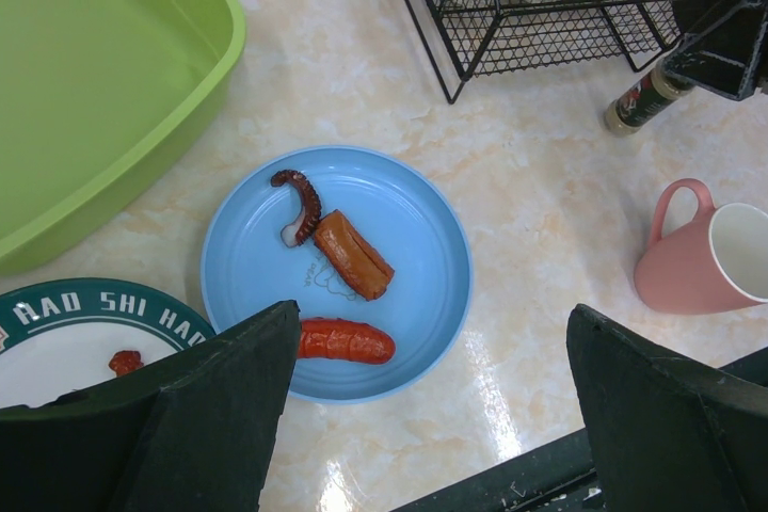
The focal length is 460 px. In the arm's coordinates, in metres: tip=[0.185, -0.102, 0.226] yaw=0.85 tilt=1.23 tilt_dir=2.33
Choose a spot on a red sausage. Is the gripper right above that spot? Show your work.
Red sausage: at (337, 338)
Where the gripper would land: (358, 375)
Gap right in the picture ≈ -0.018 m
Gap up in the picture ≈ 0.023 m
Picture right, in the arm's axes = (cos(yaw), sin(yaw)) = (cos(0.85), sin(0.85)) = (0.660, 0.751)
Picture up, in the arm's axes = (-sin(yaw), cos(yaw)) = (-0.751, 0.660)
Move = gap right × picture right + gap up × picture up = -0.018 × (0.660, 0.751) + 0.023 × (-0.751, 0.660) = (-0.029, 0.002) m
Goal = tip + move = (0.185, -0.102) + (-0.029, 0.002) = (0.156, -0.100) m
Distance to move = √((-0.029)² + 0.002²) = 0.029 m
Lined up (within 0.02 m)? 0.029 ≥ 0.02, so no
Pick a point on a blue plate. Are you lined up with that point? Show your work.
Blue plate: at (259, 272)
Where the gripper would land: (358, 375)
Gap right in the picture ≈ -0.077 m
Gap up in the picture ≈ 0.073 m
Picture right, in the arm's axes = (cos(yaw), sin(yaw)) = (cos(0.85), sin(0.85)) = (0.660, 0.751)
Picture up, in the arm's axes = (-sin(yaw), cos(yaw)) = (-0.751, 0.660)
Move = gap right × picture right + gap up × picture up = -0.077 × (0.660, 0.751) + 0.073 × (-0.751, 0.660) = (-0.106, -0.010) m
Goal = tip + move = (0.185, -0.102) + (-0.106, -0.010) = (0.079, -0.112) m
Distance to move = √((-0.106)² + (-0.010)²) = 0.106 m
Lined up (within 0.02 m)? 0.106 ≥ 0.02, so no
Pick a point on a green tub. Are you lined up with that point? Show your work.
Green tub: at (99, 75)
Where the gripper would land: (358, 375)
Gap right in the picture ≈ -0.218 m
Gap up in the picture ≈ 0.224 m
Picture right, in the arm's axes = (cos(yaw), sin(yaw)) = (cos(0.85), sin(0.85)) = (0.660, 0.751)
Picture up, in the arm's axes = (-sin(yaw), cos(yaw)) = (-0.751, 0.660)
Move = gap right × picture right + gap up × picture up = -0.218 × (0.660, 0.751) + 0.224 × (-0.751, 0.660) = (-0.312, -0.016) m
Goal = tip + move = (0.185, -0.102) + (-0.312, -0.016) = (-0.127, -0.118) m
Distance to move = √((-0.312)² + (-0.016)²) = 0.312 m
Lined up (within 0.02 m)? 0.312 ≥ 0.02, so no
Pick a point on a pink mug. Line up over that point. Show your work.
Pink mug: at (718, 267)
Where the gripper would land: (358, 375)
Gap right in the picture ≈ 0.250 m
Gap up in the picture ≈ 0.076 m
Picture right, in the arm's axes = (cos(yaw), sin(yaw)) = (cos(0.85), sin(0.85)) = (0.660, 0.751)
Picture up, in the arm's axes = (-sin(yaw), cos(yaw)) = (-0.751, 0.660)
Move = gap right × picture right + gap up × picture up = 0.250 × (0.660, 0.751) + 0.076 × (-0.751, 0.660) = (0.108, 0.238) m
Goal = tip + move = (0.185, -0.102) + (0.108, 0.238) = (0.293, 0.136) m
Distance to move = √(0.108² + 0.238²) = 0.261 m
Lined up before moving (within 0.02 m)? 0.261 ≥ 0.02, so no
